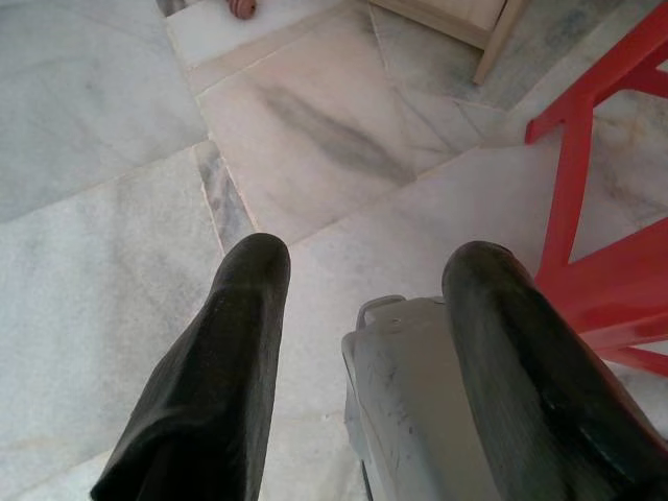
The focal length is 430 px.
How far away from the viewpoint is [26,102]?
637 mm

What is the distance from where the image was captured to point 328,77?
2.099 feet

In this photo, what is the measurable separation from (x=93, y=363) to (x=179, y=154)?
0.30 m

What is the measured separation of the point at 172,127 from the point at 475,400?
0.64 metres

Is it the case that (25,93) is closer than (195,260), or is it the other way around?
(195,260)

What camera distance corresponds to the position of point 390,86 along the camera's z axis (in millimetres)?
634

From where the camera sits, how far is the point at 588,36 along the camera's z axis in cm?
66.0

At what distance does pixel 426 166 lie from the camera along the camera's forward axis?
23.46 inches

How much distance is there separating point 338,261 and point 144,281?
25.4 centimetres

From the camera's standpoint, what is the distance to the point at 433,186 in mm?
587

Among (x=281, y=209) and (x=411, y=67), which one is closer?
(x=281, y=209)

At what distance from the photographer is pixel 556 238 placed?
0.44m

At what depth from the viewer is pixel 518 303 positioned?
0.236ft

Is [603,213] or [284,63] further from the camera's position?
[284,63]

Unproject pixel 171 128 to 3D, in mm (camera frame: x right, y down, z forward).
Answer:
(-242, -181, 618)

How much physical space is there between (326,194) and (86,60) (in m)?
0.44

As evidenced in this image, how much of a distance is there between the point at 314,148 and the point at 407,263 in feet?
0.69

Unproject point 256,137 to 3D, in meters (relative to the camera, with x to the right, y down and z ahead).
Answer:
(-0.117, -0.167, 0.613)

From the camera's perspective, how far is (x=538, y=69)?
2.103ft

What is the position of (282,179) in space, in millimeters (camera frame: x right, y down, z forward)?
(-77, -103, 593)

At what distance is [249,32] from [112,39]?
21.9 centimetres
